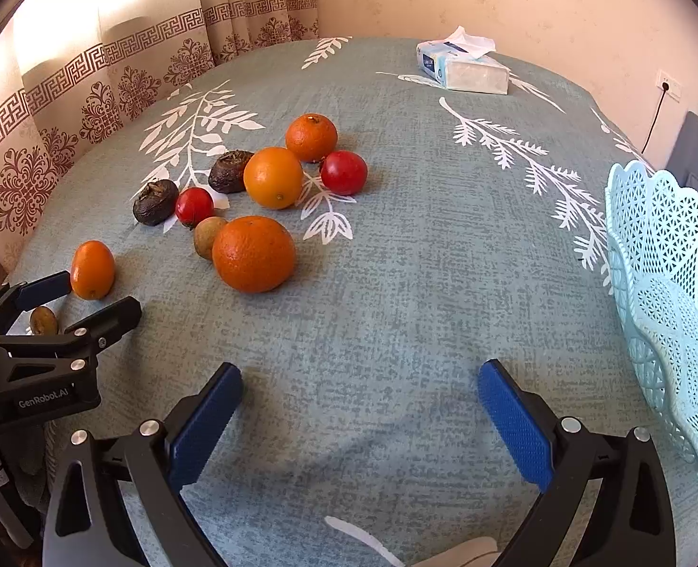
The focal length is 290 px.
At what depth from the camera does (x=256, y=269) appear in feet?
0.40

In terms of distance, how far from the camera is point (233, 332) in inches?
4.97

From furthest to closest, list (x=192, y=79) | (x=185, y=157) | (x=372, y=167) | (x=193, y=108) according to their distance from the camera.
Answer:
(x=192, y=79), (x=193, y=108), (x=185, y=157), (x=372, y=167)

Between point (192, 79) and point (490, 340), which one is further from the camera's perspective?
point (192, 79)

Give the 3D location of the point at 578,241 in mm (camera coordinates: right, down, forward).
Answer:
(149, -28, 146)

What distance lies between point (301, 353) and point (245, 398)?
0.03m

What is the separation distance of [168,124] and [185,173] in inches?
6.48

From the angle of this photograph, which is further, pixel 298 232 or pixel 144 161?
pixel 144 161

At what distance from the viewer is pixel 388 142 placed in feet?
0.71

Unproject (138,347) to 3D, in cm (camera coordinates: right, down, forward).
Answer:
(-11.2, 3.4, 12.4)

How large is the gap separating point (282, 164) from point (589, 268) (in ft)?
0.65

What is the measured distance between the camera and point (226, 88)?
35.5 centimetres

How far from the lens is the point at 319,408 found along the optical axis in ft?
0.34

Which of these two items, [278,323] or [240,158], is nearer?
[278,323]

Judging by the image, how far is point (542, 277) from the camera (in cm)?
13.3

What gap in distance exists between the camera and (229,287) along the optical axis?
14.2cm

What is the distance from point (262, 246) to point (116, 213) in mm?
199

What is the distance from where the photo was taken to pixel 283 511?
81mm

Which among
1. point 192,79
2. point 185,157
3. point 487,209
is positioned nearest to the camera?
point 487,209

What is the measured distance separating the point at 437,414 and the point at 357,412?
0.03m

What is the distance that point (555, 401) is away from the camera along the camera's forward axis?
0.310 ft

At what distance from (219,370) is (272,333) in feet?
0.11

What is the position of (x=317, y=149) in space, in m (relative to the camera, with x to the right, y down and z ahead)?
(-0.023, -0.095, 0.192)
